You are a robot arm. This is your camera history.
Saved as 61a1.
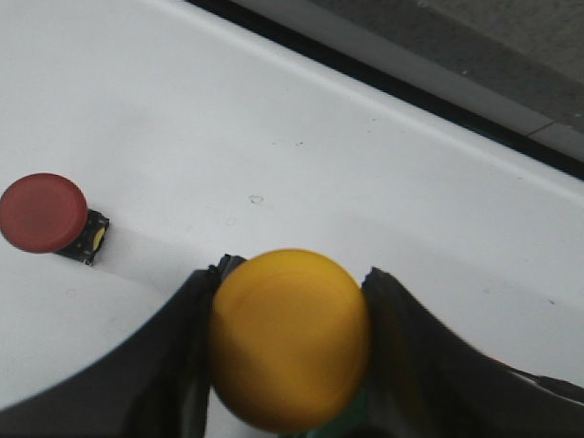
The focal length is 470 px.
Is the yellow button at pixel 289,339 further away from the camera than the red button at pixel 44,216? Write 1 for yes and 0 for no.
0
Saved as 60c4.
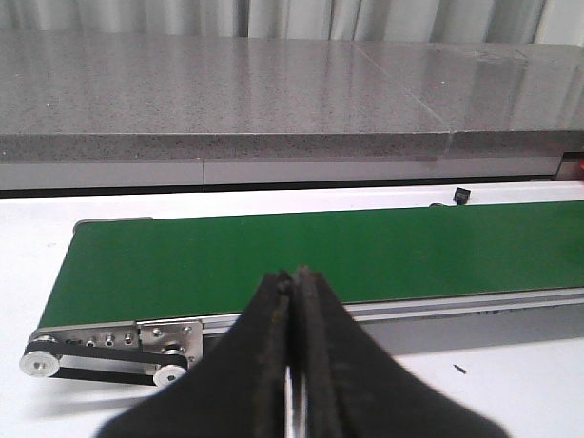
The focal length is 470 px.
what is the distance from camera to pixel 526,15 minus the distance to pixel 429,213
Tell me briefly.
The gap is 74.0cm.
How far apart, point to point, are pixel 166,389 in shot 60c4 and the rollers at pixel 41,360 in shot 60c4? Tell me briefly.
Just about 34.1cm.
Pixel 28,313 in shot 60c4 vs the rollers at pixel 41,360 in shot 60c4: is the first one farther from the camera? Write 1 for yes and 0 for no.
1
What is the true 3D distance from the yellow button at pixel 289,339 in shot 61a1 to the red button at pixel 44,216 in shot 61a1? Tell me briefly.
About 16.2cm, straight-line.
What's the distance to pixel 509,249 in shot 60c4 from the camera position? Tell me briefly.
About 49.6cm from the camera.
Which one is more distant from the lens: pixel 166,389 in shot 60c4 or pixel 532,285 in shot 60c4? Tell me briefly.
The more distant is pixel 532,285 in shot 60c4.
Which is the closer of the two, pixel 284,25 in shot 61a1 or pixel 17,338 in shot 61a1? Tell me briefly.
I'd say pixel 17,338 in shot 61a1.
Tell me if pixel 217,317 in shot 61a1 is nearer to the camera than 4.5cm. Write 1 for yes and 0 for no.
0
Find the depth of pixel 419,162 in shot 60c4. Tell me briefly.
73.6cm or so.
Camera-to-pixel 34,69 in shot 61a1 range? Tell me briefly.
Pixel 34,69 in shot 61a1 sits about 30.1cm away.
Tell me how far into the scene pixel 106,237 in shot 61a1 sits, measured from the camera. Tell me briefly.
It's roughly 29.2cm from the lens.
